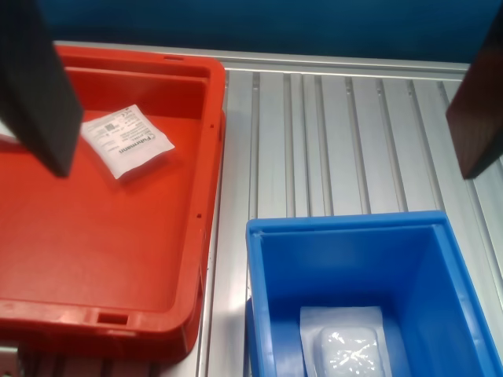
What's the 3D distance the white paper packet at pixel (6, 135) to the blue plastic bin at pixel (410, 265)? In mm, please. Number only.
421

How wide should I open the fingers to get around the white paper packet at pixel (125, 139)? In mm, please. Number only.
64

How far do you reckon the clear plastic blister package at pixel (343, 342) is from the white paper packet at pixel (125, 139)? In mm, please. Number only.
298

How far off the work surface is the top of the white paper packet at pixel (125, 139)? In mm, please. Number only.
31

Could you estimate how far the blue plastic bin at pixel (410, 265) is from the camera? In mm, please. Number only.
394

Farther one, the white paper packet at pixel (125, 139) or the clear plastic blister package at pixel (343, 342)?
white paper packet

